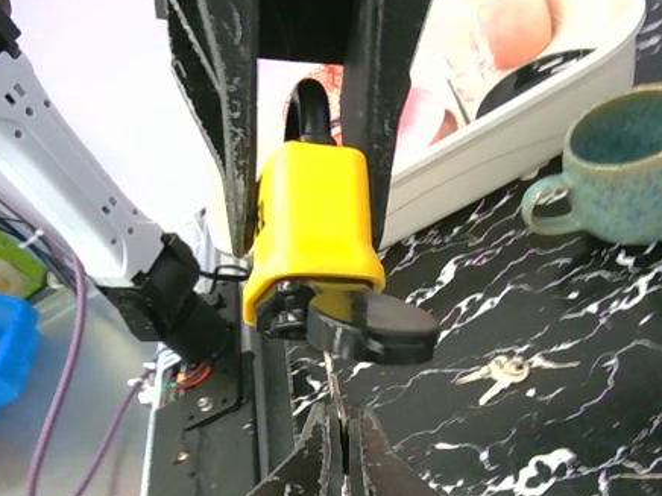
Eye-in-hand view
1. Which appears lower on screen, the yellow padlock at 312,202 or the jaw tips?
the jaw tips
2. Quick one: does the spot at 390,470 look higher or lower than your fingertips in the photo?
lower
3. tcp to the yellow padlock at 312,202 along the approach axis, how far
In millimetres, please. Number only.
25
